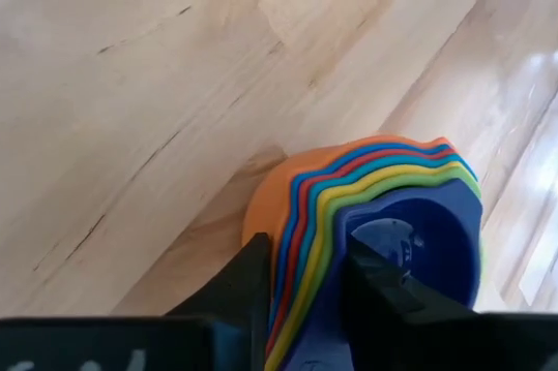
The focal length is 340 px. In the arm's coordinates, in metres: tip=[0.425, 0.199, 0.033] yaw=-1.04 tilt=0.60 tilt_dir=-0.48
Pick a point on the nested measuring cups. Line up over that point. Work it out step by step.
Nested measuring cups: pixel (378, 238)
Spot straight below the gripper: (239, 223)
Gap right in the picture ~ 0.019 m
Gap up in the picture ~ 0.003 m
Picture right, in the arm's axes = (cos(yaw), sin(yaw)) = (cos(-1.04), sin(-1.04)) = (0.506, -0.862)
Picture up, in the arm's axes = (-sin(yaw), cos(yaw)) = (0.862, 0.506)
Move = gap right * picture right + gap up * picture up = 0.019 * (0.506, -0.862) + 0.003 * (0.862, 0.506) = (0.012, -0.015) m
Target = tip + move = (0.425, 0.199) + (0.012, -0.015) = (0.437, 0.184) m
Distance to move = sqrt(0.012**2 + (-0.015)**2) = 0.019 m
Lined up before moving (within 0.02 m)? 0.019 < 0.02, so yes
